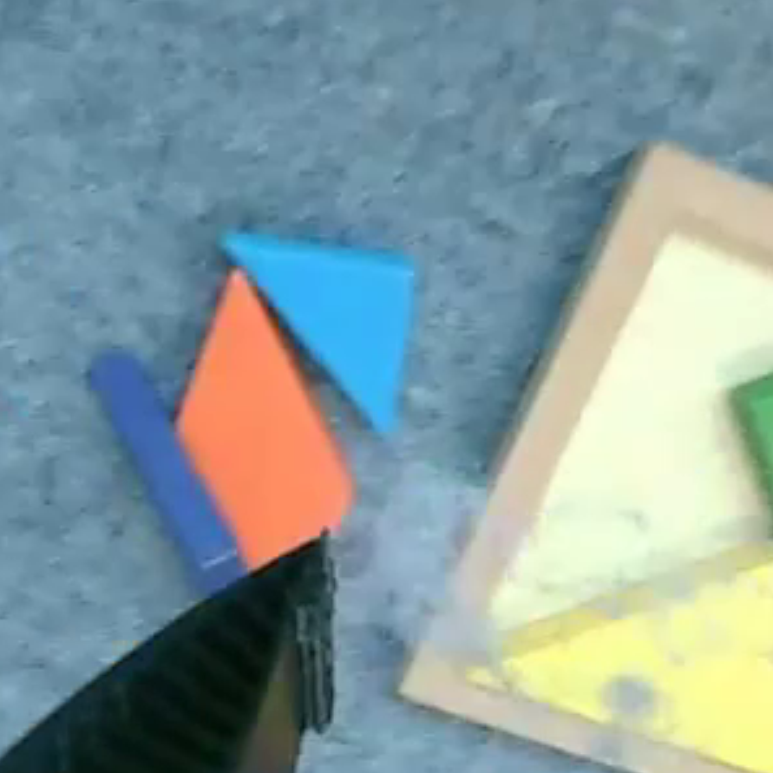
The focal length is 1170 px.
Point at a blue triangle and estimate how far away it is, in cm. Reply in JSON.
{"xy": [342, 300], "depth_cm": 21.0}
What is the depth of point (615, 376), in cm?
22.2
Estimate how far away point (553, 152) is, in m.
0.211
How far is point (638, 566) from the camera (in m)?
0.236
